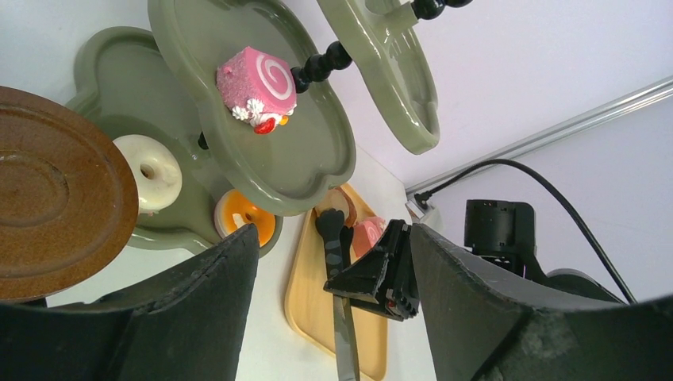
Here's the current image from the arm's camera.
Input: Checking alignment with the white donut near [152, 163]: does the arm go left or right?
Output: left
Input: Does the pink swirl cake near [255, 82] lie on the left-hand or right-hand side of the gripper?
Output: left
Input: How far apart are the fingertips and the orange-glazed donut near [234, 209]?
Output: 23.4 centimetres
Input: Tell me whether the jaws would still fall short of the pink swirl cake near [255, 82] once pushed 30 centimetres along their axis. Write 1 for yes and 0 for no.
Output: 0
